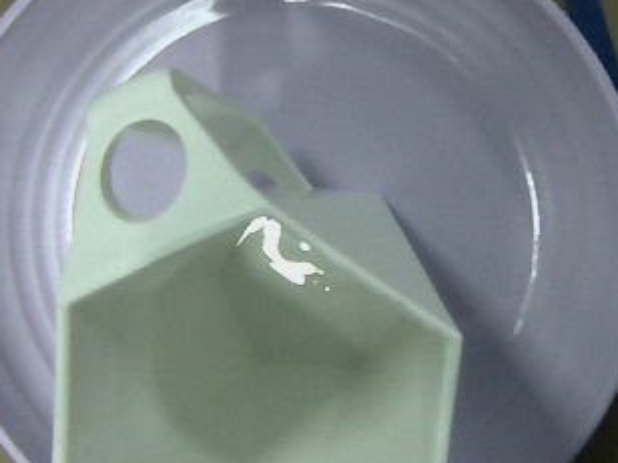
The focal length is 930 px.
Say the depth of point (93, 411). Report lengths in cm.
Answer: 20.4 centimetres
Say the depth of point (219, 83). Report lengths in cm.
Answer: 27.3 centimetres
Say the depth of point (211, 29). Report lengths in cm.
Answer: 26.9 centimetres
Say the depth of point (404, 23). Report lengths in cm.
Answer: 26.0 centimetres
